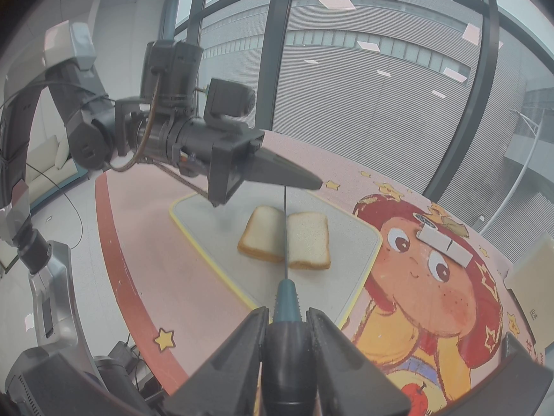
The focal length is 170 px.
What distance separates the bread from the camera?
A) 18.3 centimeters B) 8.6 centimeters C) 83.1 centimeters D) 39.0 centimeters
A

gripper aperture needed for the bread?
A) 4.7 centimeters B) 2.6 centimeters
A

